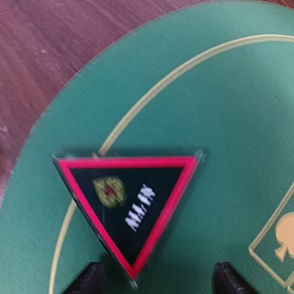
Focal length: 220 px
What's the move from fingertips to the red-edged black triangle marker at 129,201, per gripper axis, in centimeters? No need to be exact. Return JSON. Use signs: + is left and up and forward.
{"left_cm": 1, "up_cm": 3, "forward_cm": 1}
